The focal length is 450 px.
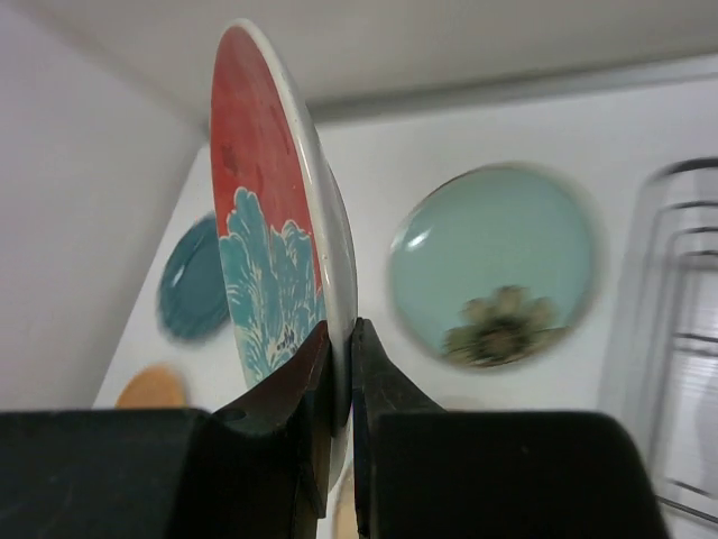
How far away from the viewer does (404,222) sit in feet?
1.62

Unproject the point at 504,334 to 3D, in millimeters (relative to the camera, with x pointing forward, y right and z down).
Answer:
(384, 124, 53)

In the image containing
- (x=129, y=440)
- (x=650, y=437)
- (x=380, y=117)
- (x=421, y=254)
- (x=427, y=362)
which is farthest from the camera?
(x=380, y=117)

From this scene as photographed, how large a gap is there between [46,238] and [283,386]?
2.608 ft

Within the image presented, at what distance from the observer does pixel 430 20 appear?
47.0 centimetres

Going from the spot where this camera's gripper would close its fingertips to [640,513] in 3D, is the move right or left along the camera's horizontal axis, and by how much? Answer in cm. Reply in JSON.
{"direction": "right", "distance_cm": 2.4}

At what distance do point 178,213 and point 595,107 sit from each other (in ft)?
2.26

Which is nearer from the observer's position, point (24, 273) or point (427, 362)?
point (427, 362)

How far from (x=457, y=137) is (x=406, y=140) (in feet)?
0.23

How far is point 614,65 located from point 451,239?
0.768 feet

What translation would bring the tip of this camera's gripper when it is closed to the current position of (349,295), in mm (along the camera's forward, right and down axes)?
(-23, 2, -13)

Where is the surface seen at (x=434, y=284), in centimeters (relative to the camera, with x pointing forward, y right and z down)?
(44.3, 7.3, 1.2)

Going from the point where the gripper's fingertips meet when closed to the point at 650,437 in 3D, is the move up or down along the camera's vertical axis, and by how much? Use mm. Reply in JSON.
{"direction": "down", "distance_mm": 97}

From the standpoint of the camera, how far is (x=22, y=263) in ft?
2.26

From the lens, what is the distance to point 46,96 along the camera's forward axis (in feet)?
2.24

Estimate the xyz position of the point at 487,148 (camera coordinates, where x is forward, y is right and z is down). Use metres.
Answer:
(0.473, 0.135, -0.132)

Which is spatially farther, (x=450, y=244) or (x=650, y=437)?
(x=450, y=244)

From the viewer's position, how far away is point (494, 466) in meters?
0.03

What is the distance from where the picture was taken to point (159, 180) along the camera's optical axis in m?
0.83

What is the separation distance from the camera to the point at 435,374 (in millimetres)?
416

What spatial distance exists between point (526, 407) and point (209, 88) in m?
0.70

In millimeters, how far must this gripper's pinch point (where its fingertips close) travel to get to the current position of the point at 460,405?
279

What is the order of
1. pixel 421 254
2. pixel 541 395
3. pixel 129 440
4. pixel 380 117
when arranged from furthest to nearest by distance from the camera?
pixel 380 117 > pixel 421 254 > pixel 541 395 > pixel 129 440

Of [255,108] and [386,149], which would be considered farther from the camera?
[386,149]

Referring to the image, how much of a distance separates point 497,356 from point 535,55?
321mm

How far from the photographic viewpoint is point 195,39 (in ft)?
2.08

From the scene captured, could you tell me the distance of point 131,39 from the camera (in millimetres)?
685
